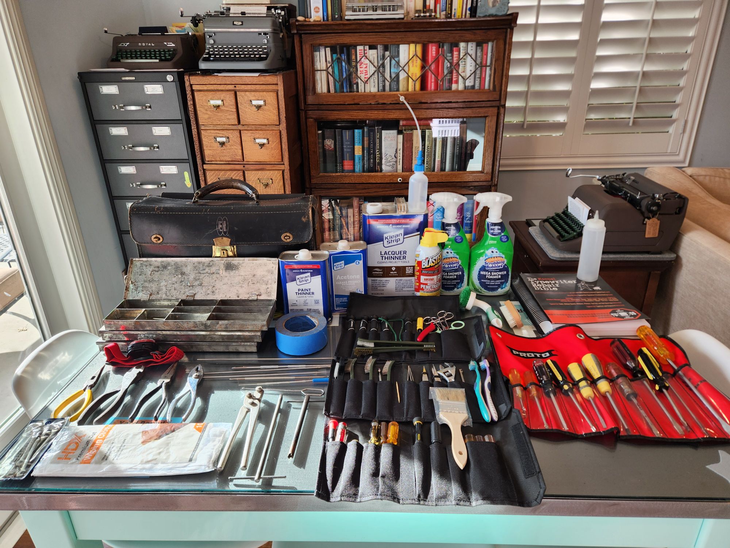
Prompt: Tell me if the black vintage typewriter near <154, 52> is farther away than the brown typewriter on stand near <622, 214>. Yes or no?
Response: yes

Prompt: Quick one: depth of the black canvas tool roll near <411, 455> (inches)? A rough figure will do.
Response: ~40 inches

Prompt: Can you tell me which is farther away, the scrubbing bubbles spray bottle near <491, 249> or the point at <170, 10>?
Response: the point at <170, 10>

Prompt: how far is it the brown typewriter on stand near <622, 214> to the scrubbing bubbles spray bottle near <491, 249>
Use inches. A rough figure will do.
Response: ~27 inches

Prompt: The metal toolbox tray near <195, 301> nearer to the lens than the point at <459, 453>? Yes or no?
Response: no

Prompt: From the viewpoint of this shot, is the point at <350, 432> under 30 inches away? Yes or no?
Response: no

